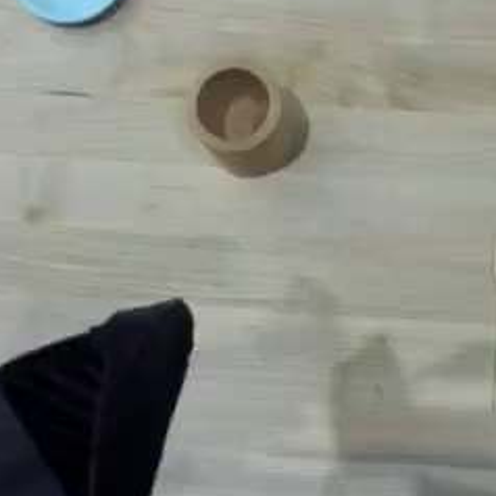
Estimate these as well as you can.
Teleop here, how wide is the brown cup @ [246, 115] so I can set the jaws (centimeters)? 7.3
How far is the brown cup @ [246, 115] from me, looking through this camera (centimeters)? 47.4
